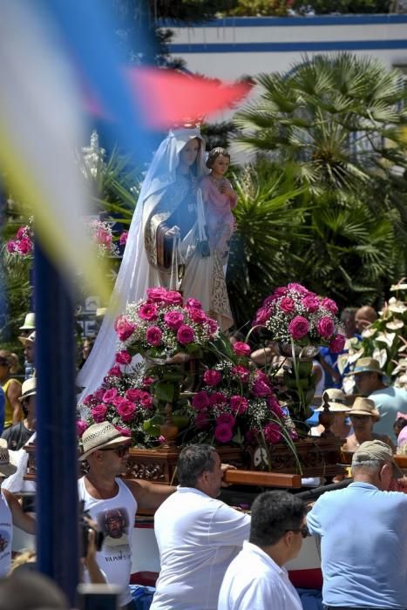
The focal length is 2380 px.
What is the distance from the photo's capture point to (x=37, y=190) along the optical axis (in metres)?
4.82

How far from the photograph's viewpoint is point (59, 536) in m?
5.32

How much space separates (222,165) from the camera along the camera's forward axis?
1641 centimetres

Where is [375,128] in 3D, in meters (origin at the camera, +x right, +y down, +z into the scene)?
(2.53, -2.60, 35.03)

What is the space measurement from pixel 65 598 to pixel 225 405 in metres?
9.16

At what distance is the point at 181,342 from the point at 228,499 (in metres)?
0.97

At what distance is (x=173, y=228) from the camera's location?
1581 cm

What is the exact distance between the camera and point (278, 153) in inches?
1399

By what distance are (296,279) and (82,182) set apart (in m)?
27.2

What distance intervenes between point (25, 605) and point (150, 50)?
3712 cm

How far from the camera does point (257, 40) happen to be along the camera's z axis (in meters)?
49.0

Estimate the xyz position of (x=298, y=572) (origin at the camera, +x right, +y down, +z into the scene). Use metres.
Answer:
(0.54, 1.53, 13.57)

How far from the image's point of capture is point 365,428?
16719mm

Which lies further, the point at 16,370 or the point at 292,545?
the point at 16,370

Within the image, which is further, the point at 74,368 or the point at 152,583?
the point at 152,583

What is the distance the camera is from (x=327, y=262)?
3306 centimetres

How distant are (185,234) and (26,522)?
171 inches

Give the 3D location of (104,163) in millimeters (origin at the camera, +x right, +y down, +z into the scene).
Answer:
(-1170, -1667, 27969)

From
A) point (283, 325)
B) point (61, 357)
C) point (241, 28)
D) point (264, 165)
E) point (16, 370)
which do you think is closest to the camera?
point (61, 357)

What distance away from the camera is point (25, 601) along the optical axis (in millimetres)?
4090

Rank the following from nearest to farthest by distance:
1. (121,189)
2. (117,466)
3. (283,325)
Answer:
(117,466) → (283,325) → (121,189)

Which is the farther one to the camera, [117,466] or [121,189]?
[121,189]

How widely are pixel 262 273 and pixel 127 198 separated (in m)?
4.52
